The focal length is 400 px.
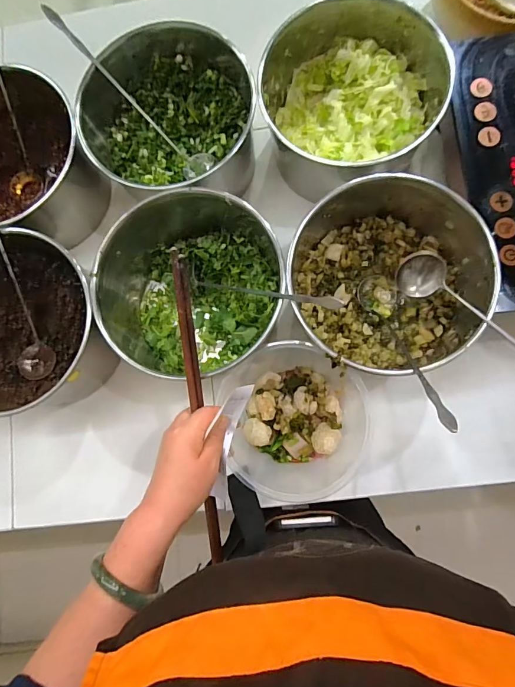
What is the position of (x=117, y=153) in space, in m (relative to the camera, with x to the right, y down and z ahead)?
(-0.197, -0.269, 0.568)

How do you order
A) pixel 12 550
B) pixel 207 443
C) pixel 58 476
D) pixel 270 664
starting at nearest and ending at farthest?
pixel 270 664, pixel 207 443, pixel 58 476, pixel 12 550

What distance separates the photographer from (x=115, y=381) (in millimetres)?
563

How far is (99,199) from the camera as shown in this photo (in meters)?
0.59

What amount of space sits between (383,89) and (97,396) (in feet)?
1.80

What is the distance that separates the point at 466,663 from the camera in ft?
0.64

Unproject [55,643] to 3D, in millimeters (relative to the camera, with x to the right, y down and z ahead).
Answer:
(-161, 239, 321)

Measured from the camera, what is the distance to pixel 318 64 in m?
0.54

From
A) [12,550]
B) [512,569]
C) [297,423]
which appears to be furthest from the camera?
[12,550]

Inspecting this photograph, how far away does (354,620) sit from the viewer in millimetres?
211

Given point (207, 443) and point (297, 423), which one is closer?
point (207, 443)

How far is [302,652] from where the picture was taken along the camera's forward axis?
0.659 feet

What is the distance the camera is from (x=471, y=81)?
47.3cm

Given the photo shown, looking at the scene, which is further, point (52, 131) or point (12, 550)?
point (12, 550)

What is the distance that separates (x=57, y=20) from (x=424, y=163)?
49.5 centimetres

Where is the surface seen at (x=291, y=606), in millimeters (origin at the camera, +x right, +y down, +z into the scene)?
(19, 149, 228)

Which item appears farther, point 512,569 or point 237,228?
point 512,569

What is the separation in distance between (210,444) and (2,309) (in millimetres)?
359

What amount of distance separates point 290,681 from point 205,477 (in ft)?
0.69

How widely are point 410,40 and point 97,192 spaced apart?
1.495ft

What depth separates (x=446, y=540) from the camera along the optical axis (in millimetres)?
1213

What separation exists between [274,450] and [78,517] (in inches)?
11.30

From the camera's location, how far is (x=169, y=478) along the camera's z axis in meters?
0.38
